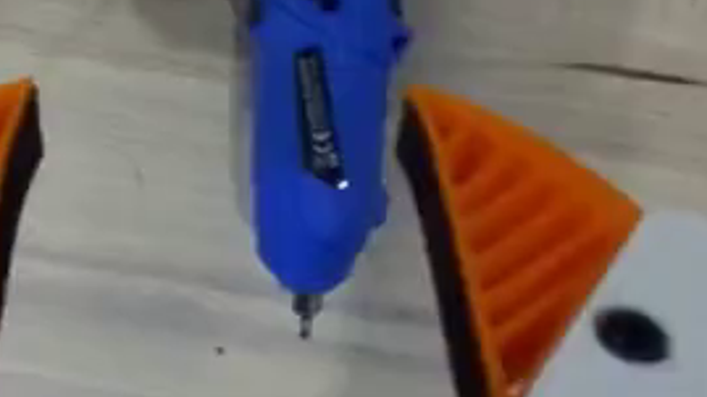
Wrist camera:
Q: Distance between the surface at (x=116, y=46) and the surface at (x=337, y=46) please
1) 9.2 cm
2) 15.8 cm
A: 1
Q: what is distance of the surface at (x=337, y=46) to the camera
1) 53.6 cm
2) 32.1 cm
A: 2
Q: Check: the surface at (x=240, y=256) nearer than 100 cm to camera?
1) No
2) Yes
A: 2
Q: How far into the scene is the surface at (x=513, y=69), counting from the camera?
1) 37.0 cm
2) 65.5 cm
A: 1
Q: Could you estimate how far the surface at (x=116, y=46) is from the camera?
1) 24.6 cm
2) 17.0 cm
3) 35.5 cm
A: 3
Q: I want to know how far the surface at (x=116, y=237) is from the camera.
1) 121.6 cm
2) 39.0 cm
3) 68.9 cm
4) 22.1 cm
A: 2
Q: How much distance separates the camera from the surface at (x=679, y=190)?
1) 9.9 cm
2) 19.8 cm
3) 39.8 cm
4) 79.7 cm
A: 3
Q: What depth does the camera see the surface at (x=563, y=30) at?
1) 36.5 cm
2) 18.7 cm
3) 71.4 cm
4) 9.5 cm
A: 1
